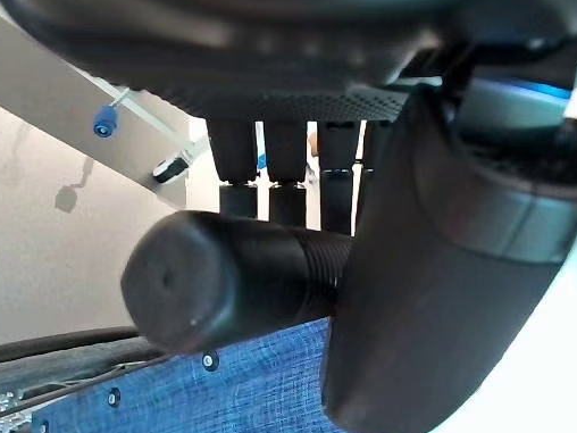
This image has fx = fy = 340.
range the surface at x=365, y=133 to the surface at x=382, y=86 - 0.060 meters.
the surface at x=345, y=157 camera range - 0.138 meters.
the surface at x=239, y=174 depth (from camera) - 0.144 meters.
